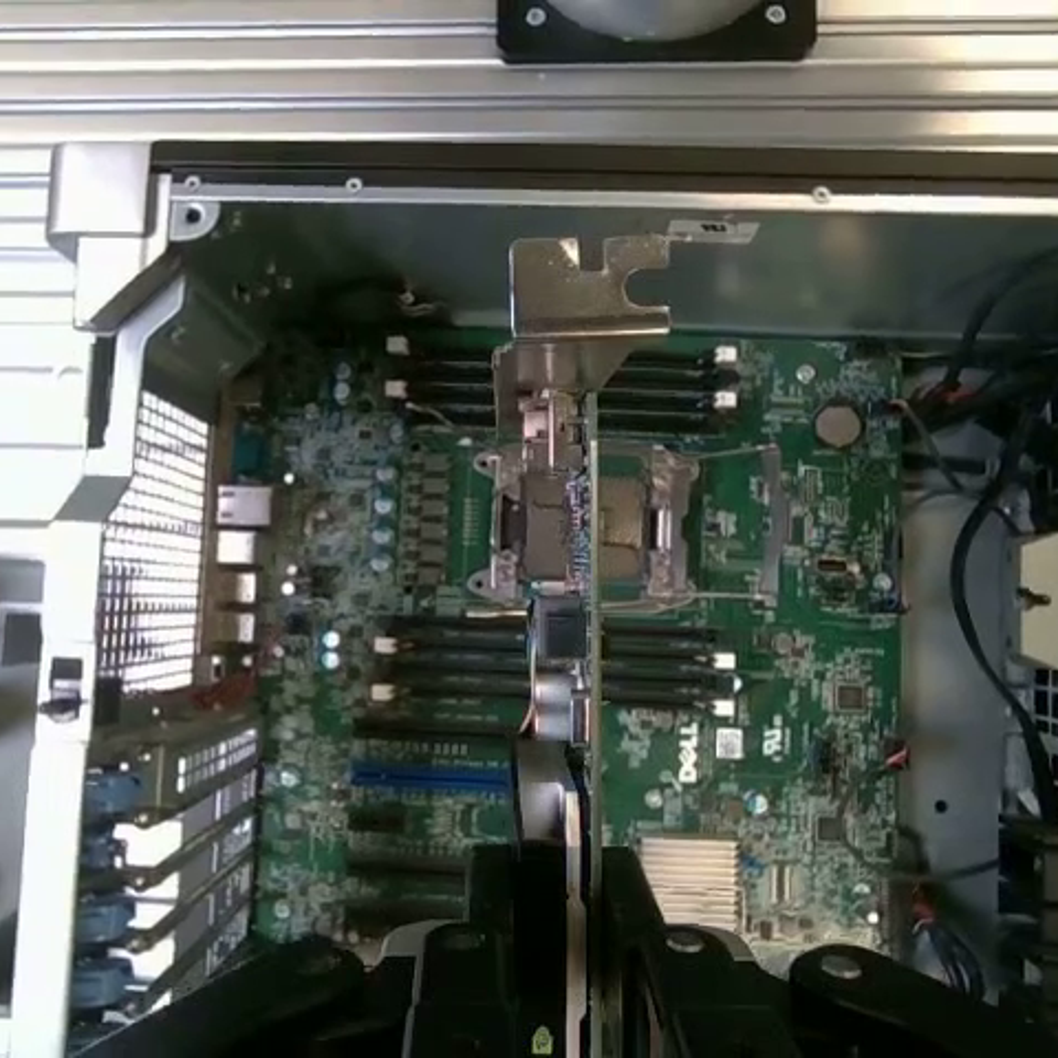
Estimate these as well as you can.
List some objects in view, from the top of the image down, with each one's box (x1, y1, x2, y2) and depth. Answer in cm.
green motherboard: [234, 328, 902, 970], 38.8 cm
black cable: [838, 765, 1001, 886], 36.7 cm
silver heatsink: [639, 835, 743, 932], 37.3 cm
black cable: [917, 919, 987, 998], 35.7 cm

